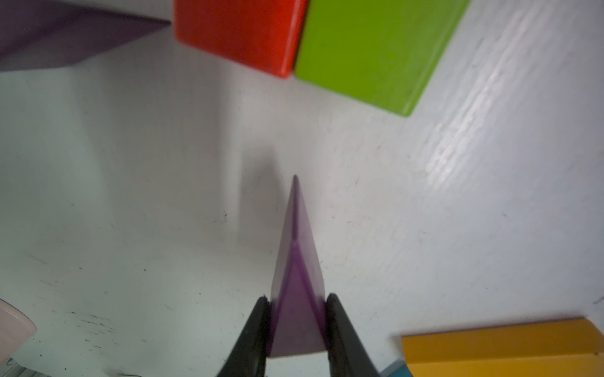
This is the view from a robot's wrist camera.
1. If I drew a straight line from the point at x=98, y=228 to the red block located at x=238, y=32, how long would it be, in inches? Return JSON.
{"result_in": 6.5}
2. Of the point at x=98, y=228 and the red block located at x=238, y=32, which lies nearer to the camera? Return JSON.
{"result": "red block located at x=238, y=32"}
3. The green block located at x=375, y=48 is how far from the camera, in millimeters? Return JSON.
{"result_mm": 44}
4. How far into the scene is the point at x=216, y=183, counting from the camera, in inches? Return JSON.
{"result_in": 4.2}
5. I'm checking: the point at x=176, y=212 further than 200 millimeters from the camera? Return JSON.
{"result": false}
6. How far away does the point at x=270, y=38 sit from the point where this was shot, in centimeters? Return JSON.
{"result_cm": 4.7}
